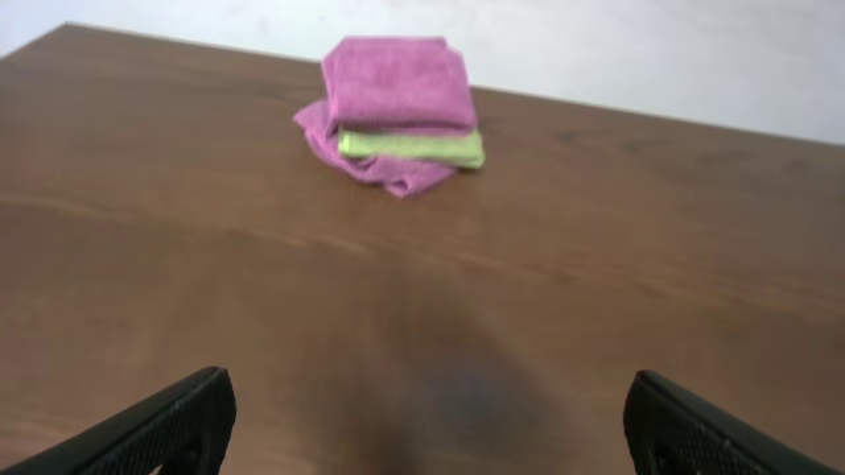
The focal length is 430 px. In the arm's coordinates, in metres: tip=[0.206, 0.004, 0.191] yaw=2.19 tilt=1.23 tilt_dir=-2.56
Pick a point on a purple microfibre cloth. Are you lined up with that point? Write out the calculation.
Purple microfibre cloth: at (405, 177)
Where the gripper would land if it went straight down: below the image
Gap right in the image ≈ 0.001 m
Gap up in the image ≈ 0.299 m
Image right, in the arm's axes = (cos(yaw), sin(yaw)) = (cos(2.19), sin(2.19)) = (-0.580, 0.814)
Image up, in the arm's axes = (-sin(yaw), cos(yaw)) = (-0.814, -0.580)
Move = gap right · image right + gap up · image up = 0.001 · (-0.580, 0.814) + 0.299 · (-0.814, -0.580) = (-0.244, -0.173) m
Goal = tip + move = (0.206, 0.004) + (-0.244, -0.173) = (-0.038, -0.169) m
Distance to move = √((-0.244)² + (-0.173)²) = 0.299 m
Lined up (within 0.02 m)? 0.299 ≥ 0.02, so no
